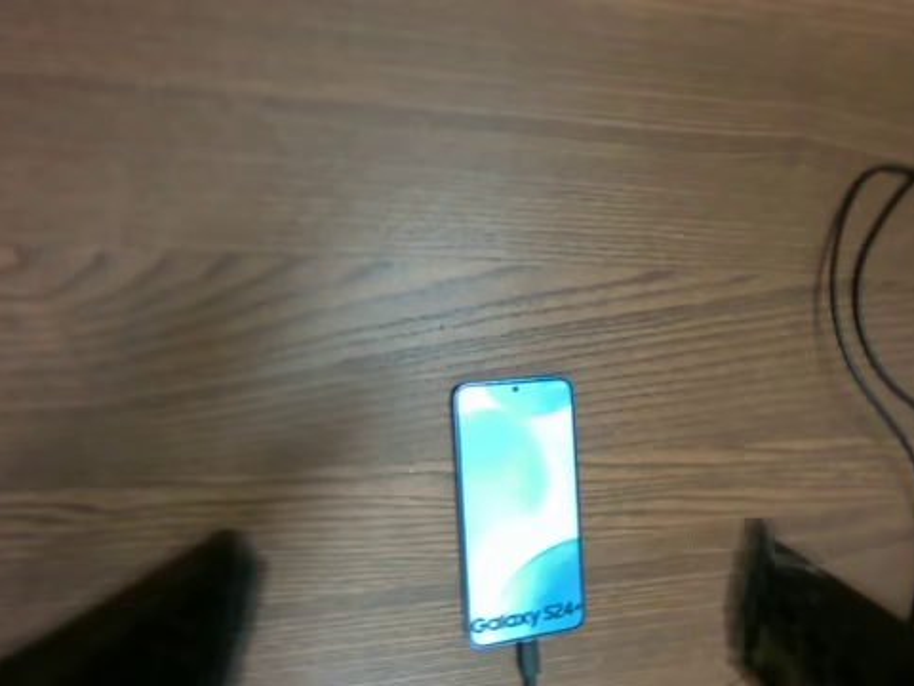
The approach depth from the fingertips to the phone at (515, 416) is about 9.7 inches.
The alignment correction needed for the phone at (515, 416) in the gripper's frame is 0.3 inches right and 5.2 inches down.
